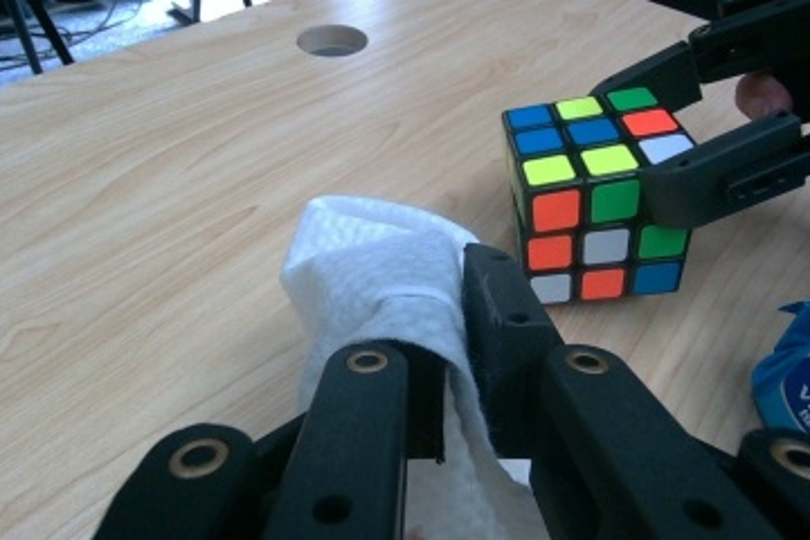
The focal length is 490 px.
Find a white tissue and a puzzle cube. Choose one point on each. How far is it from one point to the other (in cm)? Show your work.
White tissue: at (372, 275), depth ~ 9.8 cm
Puzzle cube: at (597, 253), depth ~ 16.7 cm
Gap in the image plane ~ 7.3 cm
Depth gap = 16.7 - 9.8 = 6.9 cm
Distance = sqrt(gap in the image plane**2 + depth gap**2) = sqrt(7.3**2 + 6.9**2) = 10.0 cm
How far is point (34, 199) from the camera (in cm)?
22.8
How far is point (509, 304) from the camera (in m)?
0.08
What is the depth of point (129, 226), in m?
0.22
